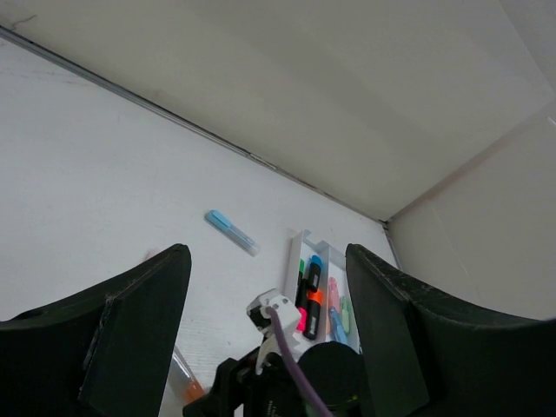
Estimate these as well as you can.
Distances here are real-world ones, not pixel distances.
est. distance the point at (182,344) to the point at (468,221)	82.1 centimeters
3D dist the point at (380,196) to the point at (531,80)	45.8 centimeters
range to the point at (531,80)	78.2 centimeters
distant one of the point at (36,78), the point at (380,196)	the point at (380,196)
viewer distance to the point at (182,344)	45.3 centimeters
the point at (402,200) distance from viewpoint	106.5 centimeters
the point at (468,221) camera distance	93.0 centimeters
Euclidean distance the point at (145,214) to the point at (402,200)	80.0 centimeters
